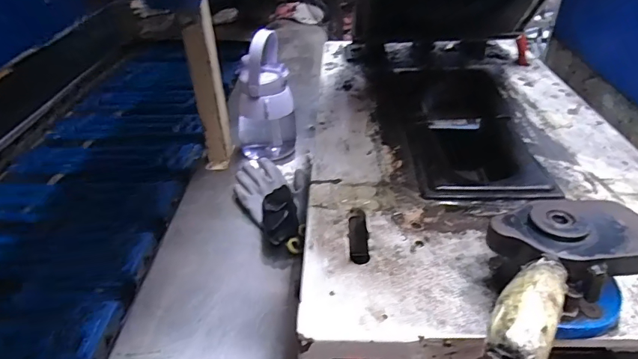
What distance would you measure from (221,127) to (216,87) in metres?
0.074

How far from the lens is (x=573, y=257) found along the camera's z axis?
1.002ft

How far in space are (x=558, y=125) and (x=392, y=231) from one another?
12.96 inches

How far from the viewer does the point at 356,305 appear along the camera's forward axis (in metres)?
0.359

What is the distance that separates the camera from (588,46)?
2.456ft

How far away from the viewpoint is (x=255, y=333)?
0.519m

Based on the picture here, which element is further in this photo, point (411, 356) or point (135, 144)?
point (135, 144)

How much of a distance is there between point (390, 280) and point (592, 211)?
0.168 meters

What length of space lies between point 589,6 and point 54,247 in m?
1.067

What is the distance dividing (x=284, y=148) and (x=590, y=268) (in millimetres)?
659

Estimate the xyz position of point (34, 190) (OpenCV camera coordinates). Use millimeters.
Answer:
(-585, 22, 901)

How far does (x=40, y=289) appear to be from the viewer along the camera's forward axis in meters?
0.798

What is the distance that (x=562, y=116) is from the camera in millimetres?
622

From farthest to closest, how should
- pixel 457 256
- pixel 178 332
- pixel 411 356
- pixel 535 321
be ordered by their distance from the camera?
pixel 178 332 → pixel 457 256 → pixel 411 356 → pixel 535 321

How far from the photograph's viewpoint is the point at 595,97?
2.413 ft

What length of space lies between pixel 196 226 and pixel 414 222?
0.375 metres

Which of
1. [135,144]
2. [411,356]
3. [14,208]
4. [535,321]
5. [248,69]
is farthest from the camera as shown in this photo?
[135,144]

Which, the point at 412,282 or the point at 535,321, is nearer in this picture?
the point at 535,321

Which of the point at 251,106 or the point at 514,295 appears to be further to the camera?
the point at 251,106

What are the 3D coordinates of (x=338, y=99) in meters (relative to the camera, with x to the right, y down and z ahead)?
(0.030, -0.127, 0.700)

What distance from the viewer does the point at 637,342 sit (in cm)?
32.7

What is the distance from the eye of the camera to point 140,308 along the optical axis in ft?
1.790

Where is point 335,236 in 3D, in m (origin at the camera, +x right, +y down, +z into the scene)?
(0.016, 0.056, 0.429)
